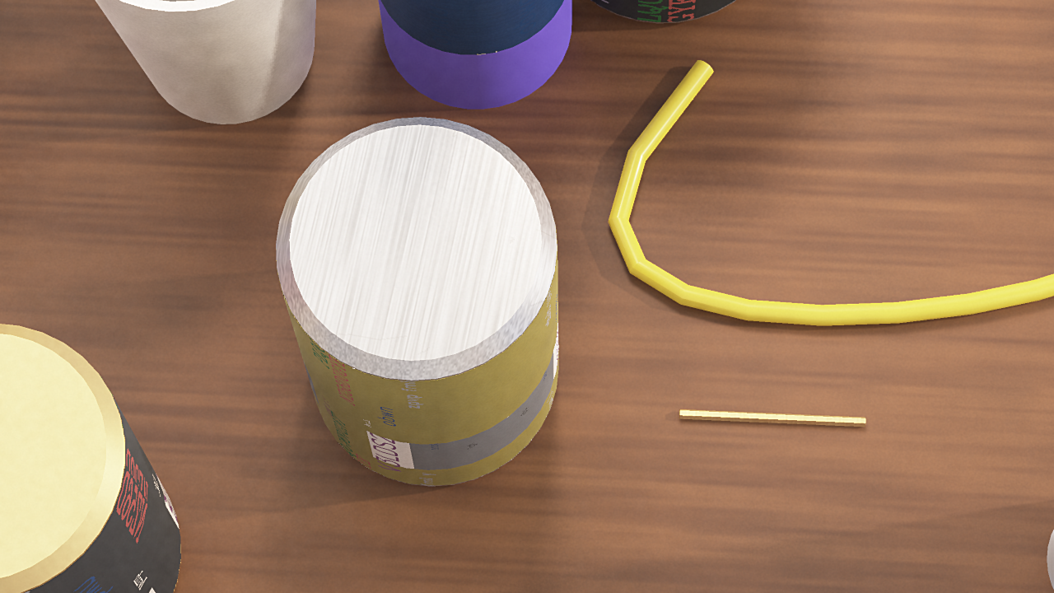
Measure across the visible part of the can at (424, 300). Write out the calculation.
Real size: about 7.2 cm
Endpoints: (287, 304), (558, 298)
Apparent size = sqrt((558 - 287)^2 + (304 - 298)^2) = 271 px
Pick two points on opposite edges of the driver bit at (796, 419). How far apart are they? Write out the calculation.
Real size: about 5.5 cm
Endpoints: (679, 414), (865, 422)
Apparent size = sqrt((865 - 679)^2 + (422 - 414)^2) = 186 px
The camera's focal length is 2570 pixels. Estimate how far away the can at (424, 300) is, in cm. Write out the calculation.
Distance = focal length * real size / apparent size = 2570 * 7.2 / 271 = 68.3 cm
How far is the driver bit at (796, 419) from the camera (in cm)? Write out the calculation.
Distance = focal length * real size / apparent size = 2570 * 5.5 / 186 = 76.0 cm
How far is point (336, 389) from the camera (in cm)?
69.6
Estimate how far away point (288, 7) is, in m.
0.73
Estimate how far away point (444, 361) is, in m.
0.66
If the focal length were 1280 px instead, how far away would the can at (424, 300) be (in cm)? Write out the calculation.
Distance = focal length * real size / apparent size = 1280 * 7.2 / 271 = 34.0 cm
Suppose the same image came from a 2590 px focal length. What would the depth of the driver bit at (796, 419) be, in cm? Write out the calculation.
Distance = focal length * real size / apparent size = 2590 * 5.5 / 186 = 76.6 cm
